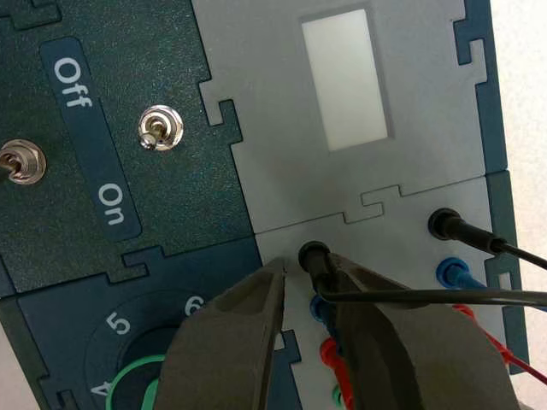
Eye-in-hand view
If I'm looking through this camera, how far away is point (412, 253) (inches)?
approximately 6.0 in
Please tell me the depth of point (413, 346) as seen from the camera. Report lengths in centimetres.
approximately 7.1 cm
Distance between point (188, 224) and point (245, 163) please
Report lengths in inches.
approximately 1.3 in
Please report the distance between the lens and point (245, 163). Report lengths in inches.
approximately 5.6 in
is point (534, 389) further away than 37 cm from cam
no
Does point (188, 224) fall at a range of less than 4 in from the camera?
no
